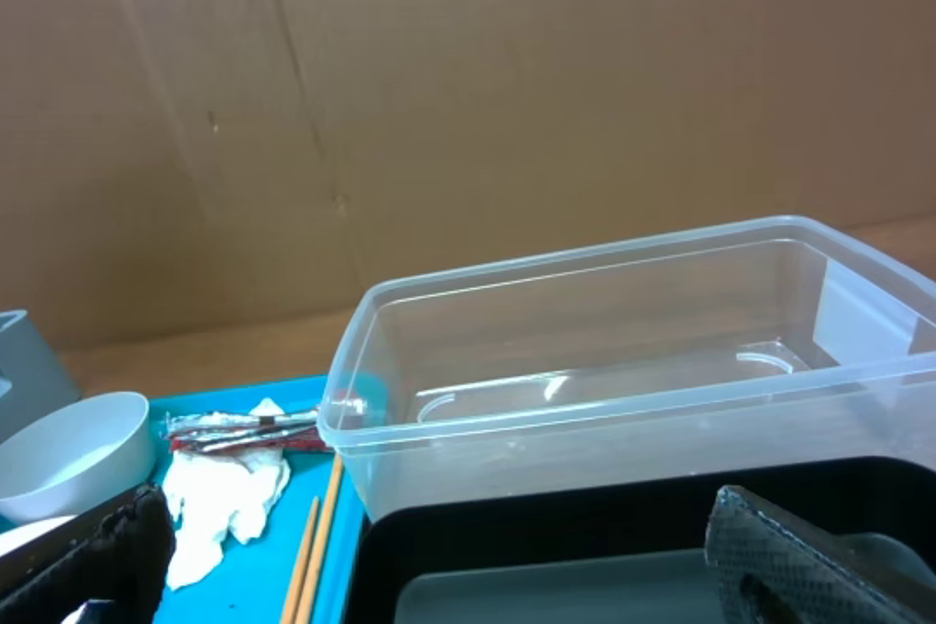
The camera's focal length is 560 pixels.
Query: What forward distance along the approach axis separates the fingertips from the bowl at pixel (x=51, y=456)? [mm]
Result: That'd be 267 millimetres.
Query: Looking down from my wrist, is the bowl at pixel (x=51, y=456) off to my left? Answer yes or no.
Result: yes
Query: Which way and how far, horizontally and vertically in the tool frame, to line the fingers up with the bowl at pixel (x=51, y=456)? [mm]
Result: You'd move 297 millimetres to the left and 208 millimetres down.
